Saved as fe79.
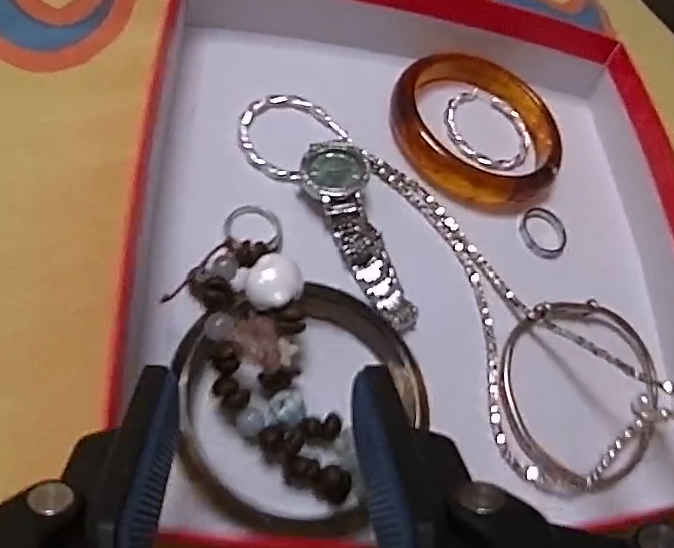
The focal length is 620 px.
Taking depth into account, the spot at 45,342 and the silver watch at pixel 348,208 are 4 inches apart.
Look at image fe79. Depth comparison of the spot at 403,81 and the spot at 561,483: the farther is the spot at 403,81.
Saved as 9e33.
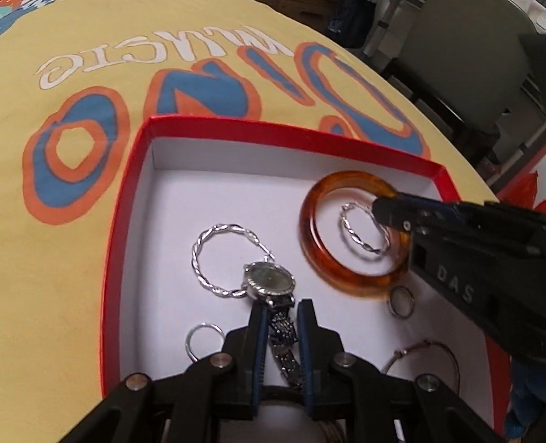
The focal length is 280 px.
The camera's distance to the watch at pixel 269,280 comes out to 5 inches.
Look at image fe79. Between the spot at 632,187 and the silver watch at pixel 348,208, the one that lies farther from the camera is the spot at 632,187.
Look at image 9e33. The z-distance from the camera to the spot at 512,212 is 4 inches.
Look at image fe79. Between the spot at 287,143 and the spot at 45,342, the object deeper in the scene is the spot at 287,143.
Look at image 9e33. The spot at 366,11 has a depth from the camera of 44 inches.
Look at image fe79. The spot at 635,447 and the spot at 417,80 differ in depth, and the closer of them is the spot at 635,447.
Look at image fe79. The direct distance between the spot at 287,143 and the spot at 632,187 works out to 6 inches.
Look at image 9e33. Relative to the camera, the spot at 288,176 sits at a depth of 7 inches.
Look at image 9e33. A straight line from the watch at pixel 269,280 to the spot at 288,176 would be 3 inches long.
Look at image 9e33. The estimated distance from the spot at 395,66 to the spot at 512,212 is 35 inches.
